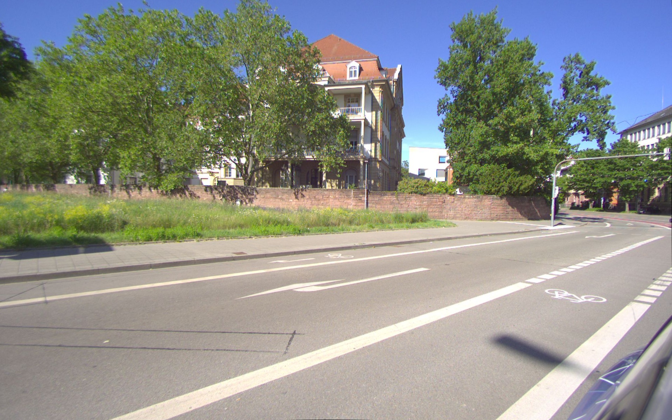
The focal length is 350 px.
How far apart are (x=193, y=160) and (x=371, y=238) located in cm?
2641

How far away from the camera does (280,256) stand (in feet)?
32.8

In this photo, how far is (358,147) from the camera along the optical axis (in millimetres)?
42760

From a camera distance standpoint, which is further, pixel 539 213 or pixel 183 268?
pixel 539 213

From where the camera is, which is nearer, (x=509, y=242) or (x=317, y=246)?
(x=317, y=246)

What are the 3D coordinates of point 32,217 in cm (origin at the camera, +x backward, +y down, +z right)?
(-1028, 32, -884)

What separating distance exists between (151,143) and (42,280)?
32.3m

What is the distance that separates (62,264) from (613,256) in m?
15.0

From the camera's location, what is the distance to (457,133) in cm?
3978

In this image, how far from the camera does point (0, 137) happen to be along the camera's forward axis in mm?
38106

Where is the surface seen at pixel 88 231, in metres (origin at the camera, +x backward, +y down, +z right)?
(-11.03, 0.79, -7.71)

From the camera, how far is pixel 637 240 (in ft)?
52.5

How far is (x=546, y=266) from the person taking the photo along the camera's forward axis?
29.2ft

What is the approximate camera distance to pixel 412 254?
10719mm

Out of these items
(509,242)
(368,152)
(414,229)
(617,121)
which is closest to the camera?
(509,242)

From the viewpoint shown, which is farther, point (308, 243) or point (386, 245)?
point (386, 245)

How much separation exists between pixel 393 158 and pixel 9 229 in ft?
155

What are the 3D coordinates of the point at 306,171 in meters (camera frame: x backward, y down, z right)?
(-44.68, -4.26, -3.19)

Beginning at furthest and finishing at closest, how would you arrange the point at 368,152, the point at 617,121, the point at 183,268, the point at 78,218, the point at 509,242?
the point at 368,152 > the point at 617,121 > the point at 509,242 > the point at 78,218 > the point at 183,268

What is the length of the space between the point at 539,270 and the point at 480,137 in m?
29.2

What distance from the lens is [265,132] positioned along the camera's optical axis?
2827cm

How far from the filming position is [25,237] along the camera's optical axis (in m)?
9.00

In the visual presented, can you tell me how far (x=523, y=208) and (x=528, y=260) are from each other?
27127 mm
